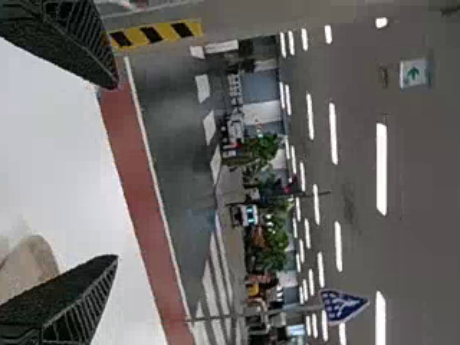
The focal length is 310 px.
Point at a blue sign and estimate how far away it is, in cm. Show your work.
Location: (342, 305)
Edge pixels: (325, 308), (363, 297)
Size in pixels = sqrt((363 - 325)**2 + (308 - 297)**2) = 40 px
Real size ~ 43.6 cm
Distance from the camera = focal length * real size / size in pixels = 310 * 43.6 / 40 = 337.9 cm
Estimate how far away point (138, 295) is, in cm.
51.0
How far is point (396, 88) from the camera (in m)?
3.539
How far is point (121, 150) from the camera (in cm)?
243.5
